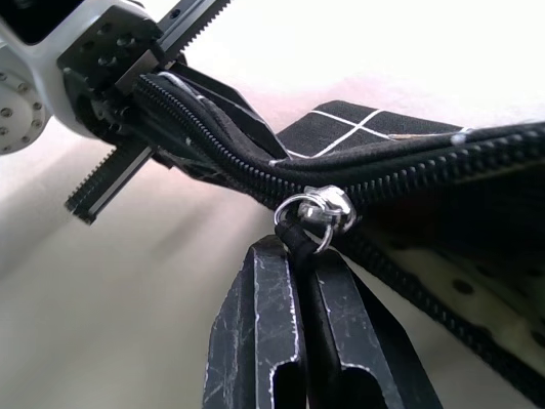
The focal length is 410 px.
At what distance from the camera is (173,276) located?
0.589 feet

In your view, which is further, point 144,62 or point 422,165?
point 144,62

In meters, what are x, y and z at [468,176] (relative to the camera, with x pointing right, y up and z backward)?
(0.034, 0.005, -0.070)

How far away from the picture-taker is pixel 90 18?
0.135m

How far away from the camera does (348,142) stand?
0.450 feet

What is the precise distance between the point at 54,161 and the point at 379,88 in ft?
0.710

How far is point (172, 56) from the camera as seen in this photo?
0.156m

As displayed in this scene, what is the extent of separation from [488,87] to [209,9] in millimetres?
116

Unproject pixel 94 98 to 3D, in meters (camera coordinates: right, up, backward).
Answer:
(-0.067, 0.040, -0.148)

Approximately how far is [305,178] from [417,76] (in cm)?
12.2

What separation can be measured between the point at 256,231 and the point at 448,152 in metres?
0.113

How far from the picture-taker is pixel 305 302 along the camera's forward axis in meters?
0.072

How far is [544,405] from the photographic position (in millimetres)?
88

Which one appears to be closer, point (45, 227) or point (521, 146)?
point (521, 146)

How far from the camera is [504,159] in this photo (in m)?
0.067

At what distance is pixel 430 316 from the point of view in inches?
3.27

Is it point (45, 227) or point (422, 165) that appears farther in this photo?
point (45, 227)

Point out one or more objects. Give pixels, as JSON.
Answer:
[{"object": "silver zipper ring", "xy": [316, 209]}]
